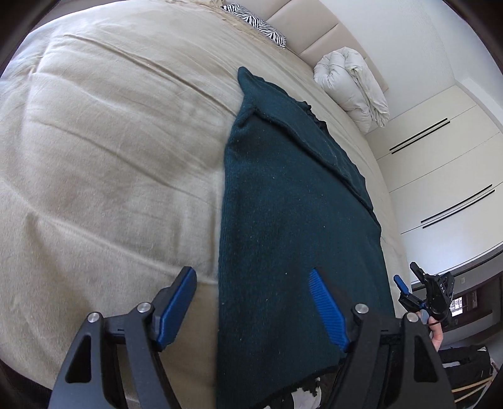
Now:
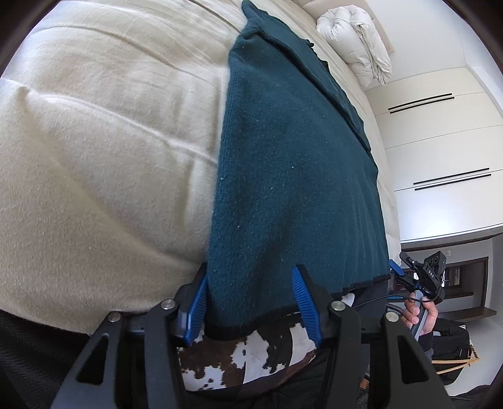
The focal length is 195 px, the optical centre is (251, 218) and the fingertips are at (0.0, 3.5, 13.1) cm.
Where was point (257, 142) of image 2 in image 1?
[252, 260]
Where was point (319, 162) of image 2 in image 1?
[315, 254]
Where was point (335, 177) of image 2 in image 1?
[332, 261]
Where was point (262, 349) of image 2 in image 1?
out of view
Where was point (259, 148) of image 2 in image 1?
[253, 264]
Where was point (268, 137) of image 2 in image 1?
[262, 250]
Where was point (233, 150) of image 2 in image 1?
[230, 275]
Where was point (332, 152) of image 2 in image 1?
[330, 235]
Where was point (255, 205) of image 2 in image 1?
[254, 318]
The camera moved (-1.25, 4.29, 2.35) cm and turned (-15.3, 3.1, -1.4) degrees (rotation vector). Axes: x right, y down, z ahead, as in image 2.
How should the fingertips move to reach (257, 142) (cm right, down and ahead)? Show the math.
In image 1: (252, 260)
Lens distortion: too large to triangulate
Depth ~ 12.7 cm
Right of the camera ~ 0.4 cm
Down from the camera ~ -5.2 cm
Offset = (right, down, depth) - fingertips = (0.4, -5.2, 12.7) - (0.0, 3.5, 13.1) = (0.4, -8.7, -0.4) cm
Between the fingers? no
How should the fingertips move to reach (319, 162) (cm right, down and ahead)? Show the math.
In image 1: (315, 254)
Lens distortion: too large to triangulate
Depth ~ 18.9 cm
Right of the camera ~ 7.1 cm
Down from the camera ~ -5.8 cm
Offset = (right, down, depth) - fingertips = (7.1, -5.8, 18.9) - (0.0, 3.5, 13.1) = (7.1, -9.3, 5.8) cm
Between the fingers? no
